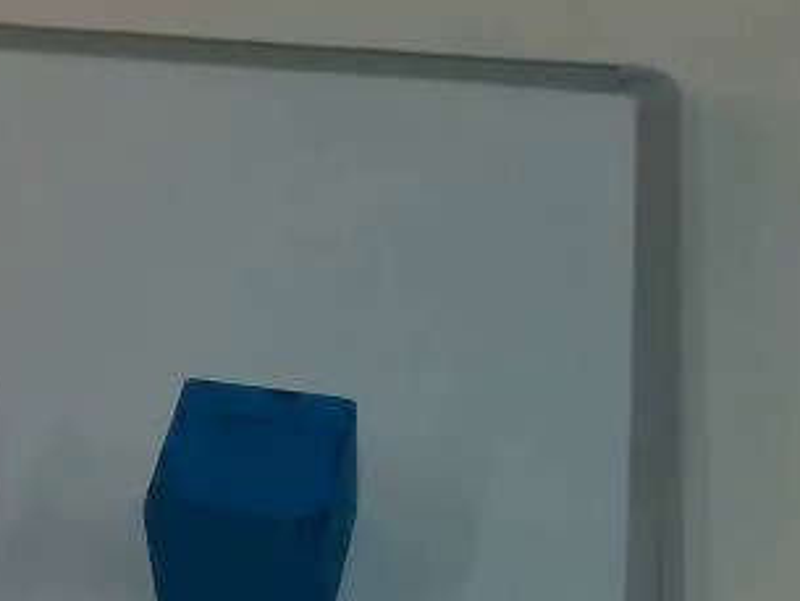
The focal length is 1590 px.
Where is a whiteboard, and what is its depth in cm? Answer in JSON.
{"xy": [106, 221], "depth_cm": 56.7}
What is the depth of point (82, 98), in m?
0.612
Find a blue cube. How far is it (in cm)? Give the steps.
Pixel: (250, 505)
Edges: (147, 492), (352, 519)
Size in pixels = sqrt((352 - 147)^2 + (519 - 492)^2) = 207 px
Real size ≈ 5.8 cm
Distance = focal length * real size / size in pixels = 1590 * 5.8 / 207 = 44.6 cm
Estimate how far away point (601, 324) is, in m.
0.534
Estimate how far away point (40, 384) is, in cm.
51.5
